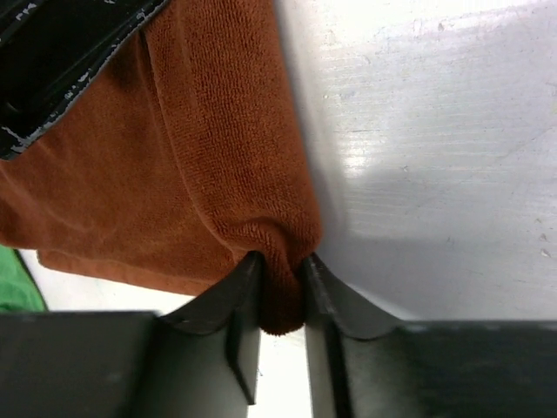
Projected onto the approach axis, the distance from the fingertips to the green towel at pixel <20, 295> comes to eleven centimetres.
With respect to the gripper tips, the lateral displacement of the brown towel at pixel <210, 196> is three centimetres left.
Taken left-right from the claw, the green towel at pixel <20, 295> is located thirty-three centimetres left.
